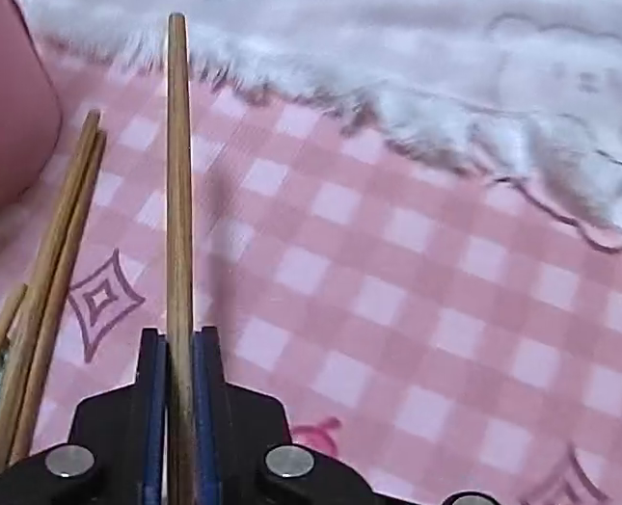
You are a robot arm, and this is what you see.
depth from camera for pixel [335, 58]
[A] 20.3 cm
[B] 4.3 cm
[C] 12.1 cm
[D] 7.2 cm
A
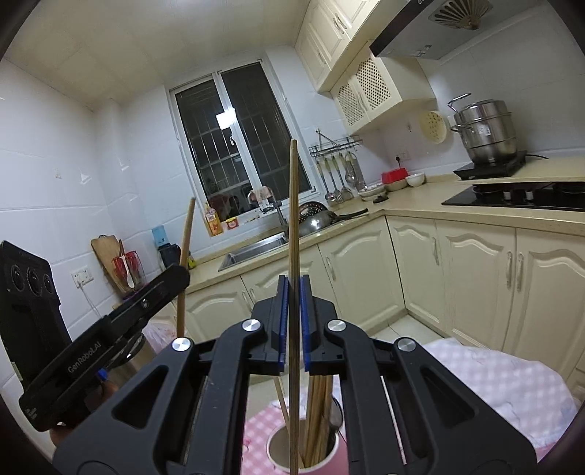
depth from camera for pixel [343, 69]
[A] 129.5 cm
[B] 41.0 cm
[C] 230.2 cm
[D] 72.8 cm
A
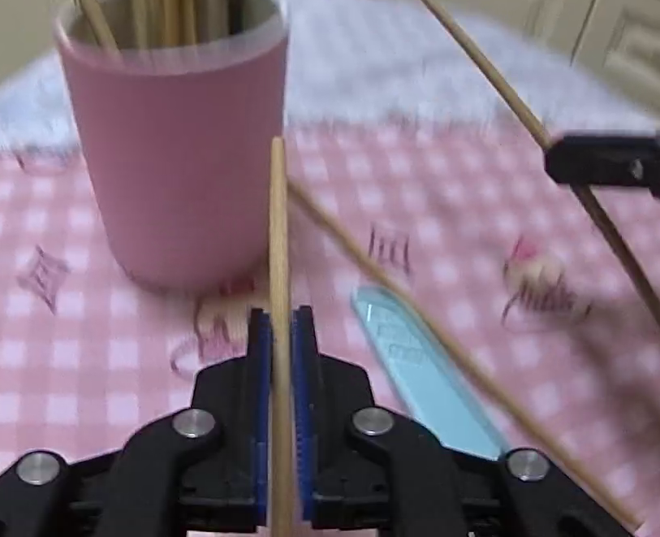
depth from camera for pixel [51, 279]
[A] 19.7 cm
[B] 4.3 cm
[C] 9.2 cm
A
